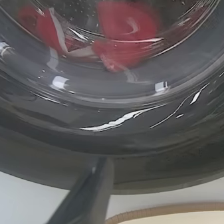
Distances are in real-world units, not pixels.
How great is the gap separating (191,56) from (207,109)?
0.236ft

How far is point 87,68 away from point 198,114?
15.8 centimetres

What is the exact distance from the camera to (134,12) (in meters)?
0.428

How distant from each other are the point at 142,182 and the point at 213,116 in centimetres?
11.2

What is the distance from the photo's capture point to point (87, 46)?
17.08 inches

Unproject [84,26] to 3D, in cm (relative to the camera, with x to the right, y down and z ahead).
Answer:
(-3.2, -10.8, 43.7)

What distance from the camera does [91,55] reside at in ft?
1.418

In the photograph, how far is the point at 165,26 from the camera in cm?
40.6

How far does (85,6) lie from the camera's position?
43.3 centimetres

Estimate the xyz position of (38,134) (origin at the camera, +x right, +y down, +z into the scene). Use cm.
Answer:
(-7.5, 2.5, 36.5)

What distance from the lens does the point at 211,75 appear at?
34.9 cm

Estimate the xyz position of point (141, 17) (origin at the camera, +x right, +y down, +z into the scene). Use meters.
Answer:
(0.040, -0.120, 0.425)

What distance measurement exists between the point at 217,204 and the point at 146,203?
10.7 cm

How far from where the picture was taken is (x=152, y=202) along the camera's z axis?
0.465m

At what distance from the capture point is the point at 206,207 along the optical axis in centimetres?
45.7

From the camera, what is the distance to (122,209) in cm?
46.7

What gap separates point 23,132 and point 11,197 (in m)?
0.155
